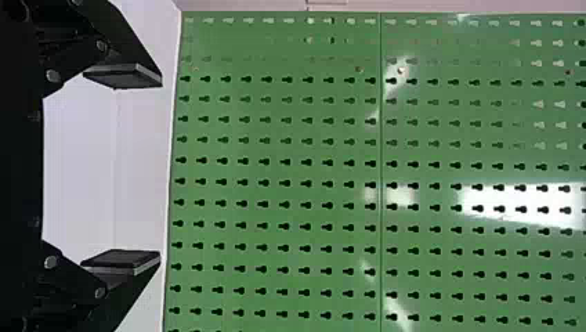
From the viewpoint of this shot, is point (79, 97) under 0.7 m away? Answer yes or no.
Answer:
Yes.
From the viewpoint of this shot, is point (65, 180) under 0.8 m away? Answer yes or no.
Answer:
Yes.
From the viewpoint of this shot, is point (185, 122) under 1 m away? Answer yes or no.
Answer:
Yes.
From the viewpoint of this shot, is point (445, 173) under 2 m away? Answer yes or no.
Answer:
Yes.
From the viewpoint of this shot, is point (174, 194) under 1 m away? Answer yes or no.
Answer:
Yes.
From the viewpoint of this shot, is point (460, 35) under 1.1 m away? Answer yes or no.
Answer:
Yes.
